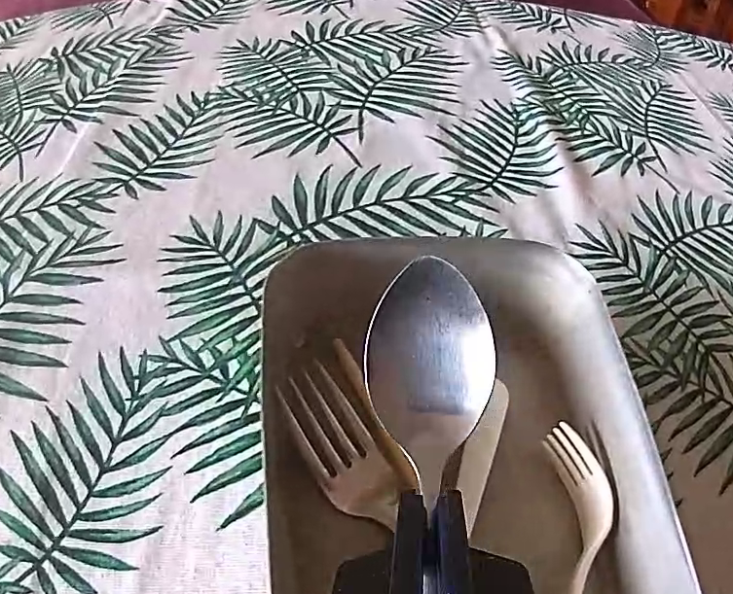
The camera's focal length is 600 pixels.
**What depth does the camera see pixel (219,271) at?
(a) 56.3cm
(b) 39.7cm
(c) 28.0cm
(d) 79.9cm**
c

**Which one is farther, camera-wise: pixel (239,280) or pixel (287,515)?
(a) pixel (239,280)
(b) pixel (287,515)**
a

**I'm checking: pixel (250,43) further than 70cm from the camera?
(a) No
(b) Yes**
a

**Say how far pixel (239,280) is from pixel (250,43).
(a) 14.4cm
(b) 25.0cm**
b

